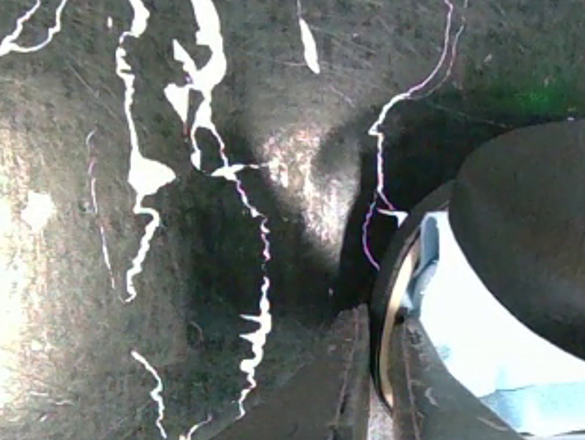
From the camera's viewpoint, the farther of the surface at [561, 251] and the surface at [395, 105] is the surface at [395, 105].
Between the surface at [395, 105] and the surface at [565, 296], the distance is 6.0 centimetres.
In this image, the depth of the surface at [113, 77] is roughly 13.9 centimetres.
